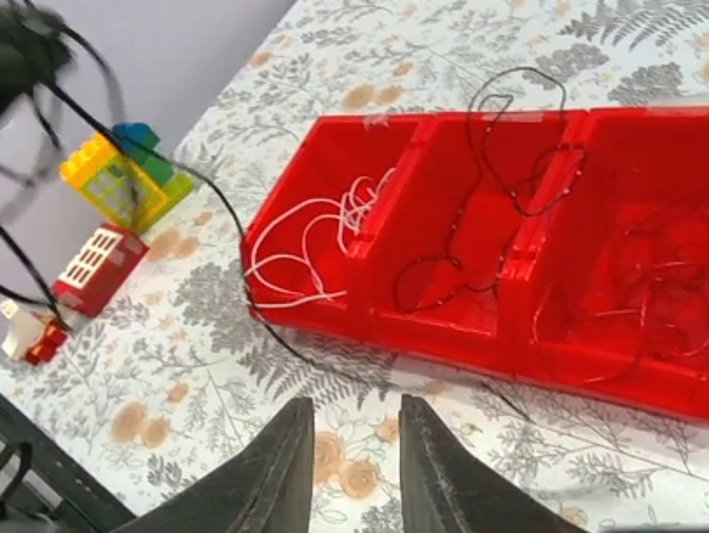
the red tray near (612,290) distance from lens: 46 centimeters.
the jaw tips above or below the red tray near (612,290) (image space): Below.
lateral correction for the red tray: 17 centimeters to the right.
